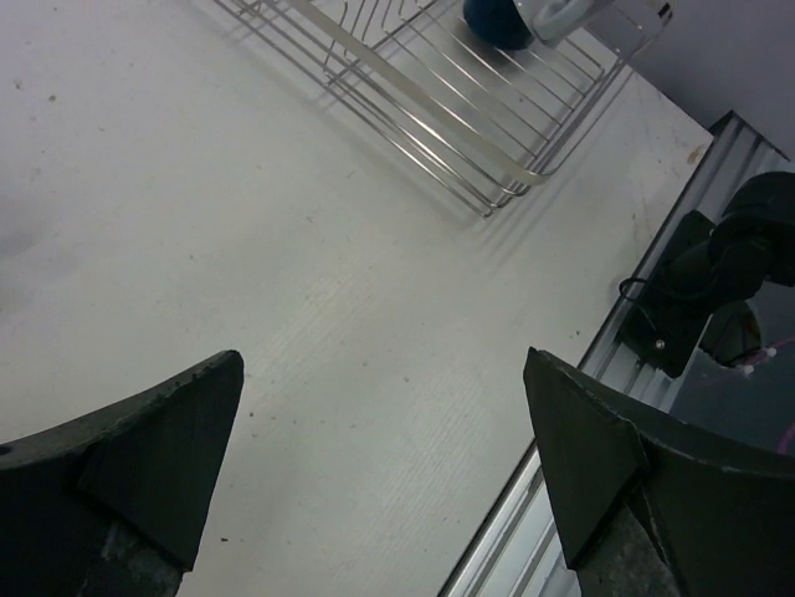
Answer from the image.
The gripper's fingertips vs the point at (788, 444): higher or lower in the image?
Higher.
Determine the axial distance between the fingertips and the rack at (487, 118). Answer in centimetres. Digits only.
41.0
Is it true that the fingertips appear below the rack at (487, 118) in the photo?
Yep.
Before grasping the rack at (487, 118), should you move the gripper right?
Yep.
